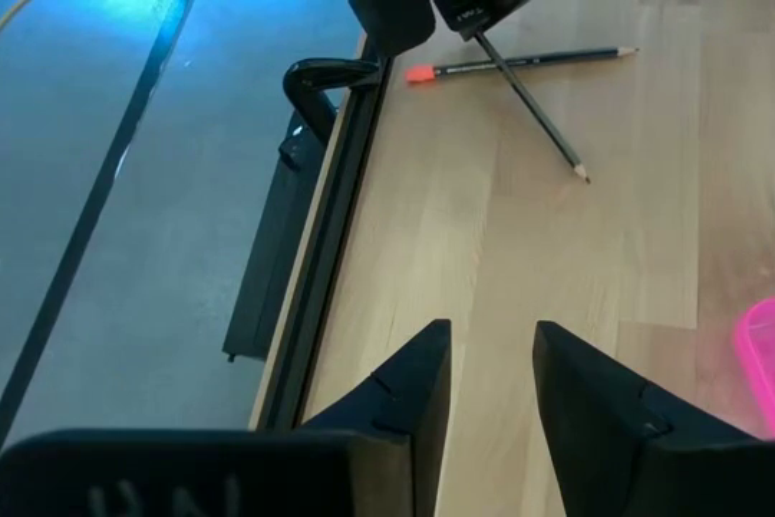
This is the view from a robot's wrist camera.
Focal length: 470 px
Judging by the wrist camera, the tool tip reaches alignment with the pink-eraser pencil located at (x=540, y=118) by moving up.
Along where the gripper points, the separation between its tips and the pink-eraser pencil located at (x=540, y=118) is 10.3 in.
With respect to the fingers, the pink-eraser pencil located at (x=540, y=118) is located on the right.
